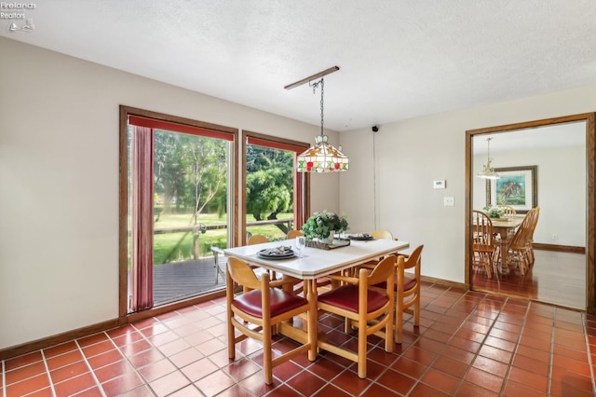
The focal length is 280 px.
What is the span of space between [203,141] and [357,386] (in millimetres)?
3017

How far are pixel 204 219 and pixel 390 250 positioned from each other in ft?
7.43

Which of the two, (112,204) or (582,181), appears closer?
(112,204)

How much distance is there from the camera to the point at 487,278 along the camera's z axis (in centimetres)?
441

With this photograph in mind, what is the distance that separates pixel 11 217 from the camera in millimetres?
2229

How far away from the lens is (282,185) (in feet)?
14.9

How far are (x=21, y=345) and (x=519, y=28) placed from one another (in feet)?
14.7

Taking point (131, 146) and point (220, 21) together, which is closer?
point (220, 21)

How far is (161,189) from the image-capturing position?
3.19 meters

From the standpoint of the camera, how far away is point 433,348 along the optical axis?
2371 mm

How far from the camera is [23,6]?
6.04 ft

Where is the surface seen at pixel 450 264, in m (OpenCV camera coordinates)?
(2.17, 0.94, 4.05)

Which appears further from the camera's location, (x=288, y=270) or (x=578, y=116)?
(x=578, y=116)

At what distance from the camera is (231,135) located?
12.1 feet

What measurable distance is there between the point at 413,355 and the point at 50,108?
3621mm

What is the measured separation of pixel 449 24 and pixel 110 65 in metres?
2.91

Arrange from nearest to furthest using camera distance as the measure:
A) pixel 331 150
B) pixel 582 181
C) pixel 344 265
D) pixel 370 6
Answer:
pixel 370 6, pixel 344 265, pixel 331 150, pixel 582 181

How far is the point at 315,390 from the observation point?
1855mm

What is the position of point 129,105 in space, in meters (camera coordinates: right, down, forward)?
(-1.68, -0.92, 2.83)

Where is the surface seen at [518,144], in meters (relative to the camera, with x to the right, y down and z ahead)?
(4.88, -1.19, 6.29)

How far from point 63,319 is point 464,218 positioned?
15.1 ft

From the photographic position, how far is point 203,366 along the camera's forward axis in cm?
213

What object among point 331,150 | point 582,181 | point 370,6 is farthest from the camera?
point 582,181
